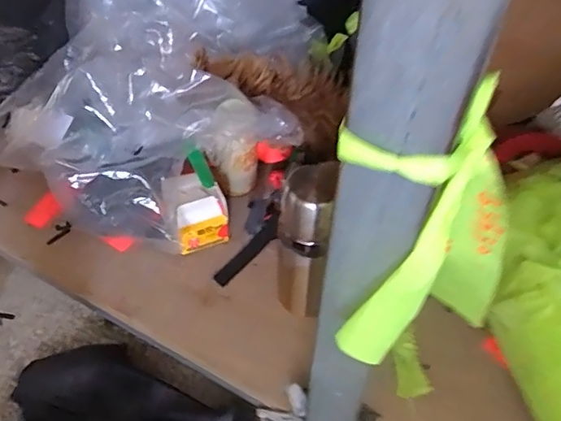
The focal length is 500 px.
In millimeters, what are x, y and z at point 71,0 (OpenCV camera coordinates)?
(-311, -312, 741)

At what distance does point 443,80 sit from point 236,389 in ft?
1.518

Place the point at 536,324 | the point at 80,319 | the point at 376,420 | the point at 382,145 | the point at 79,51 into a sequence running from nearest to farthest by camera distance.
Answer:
the point at 382,145 → the point at 536,324 → the point at 376,420 → the point at 79,51 → the point at 80,319

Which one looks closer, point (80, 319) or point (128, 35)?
point (128, 35)

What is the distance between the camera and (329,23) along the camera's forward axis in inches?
30.09

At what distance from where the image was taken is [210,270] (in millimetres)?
645

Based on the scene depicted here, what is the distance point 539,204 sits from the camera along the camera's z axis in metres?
0.462

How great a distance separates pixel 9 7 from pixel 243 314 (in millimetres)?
583

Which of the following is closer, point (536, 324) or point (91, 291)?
point (536, 324)

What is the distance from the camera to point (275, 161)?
28.66 inches

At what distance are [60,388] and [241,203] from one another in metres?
0.352

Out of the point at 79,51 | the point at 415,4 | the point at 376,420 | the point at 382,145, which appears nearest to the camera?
the point at 415,4

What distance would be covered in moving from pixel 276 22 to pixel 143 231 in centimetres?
39.4

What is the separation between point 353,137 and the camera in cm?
22.0

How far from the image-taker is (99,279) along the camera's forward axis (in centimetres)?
63.3

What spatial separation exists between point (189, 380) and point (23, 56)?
54.6cm

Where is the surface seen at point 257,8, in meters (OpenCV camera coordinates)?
(-0.035, -0.308, 0.760)

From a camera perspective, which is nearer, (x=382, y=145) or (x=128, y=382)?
(x=382, y=145)

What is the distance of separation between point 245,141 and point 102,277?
0.252m

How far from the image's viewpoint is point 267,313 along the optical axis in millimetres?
609

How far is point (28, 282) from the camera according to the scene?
834 mm

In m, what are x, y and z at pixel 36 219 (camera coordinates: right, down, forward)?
(-0.336, 0.013, 0.685)

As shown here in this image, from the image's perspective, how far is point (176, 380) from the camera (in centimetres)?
71.8
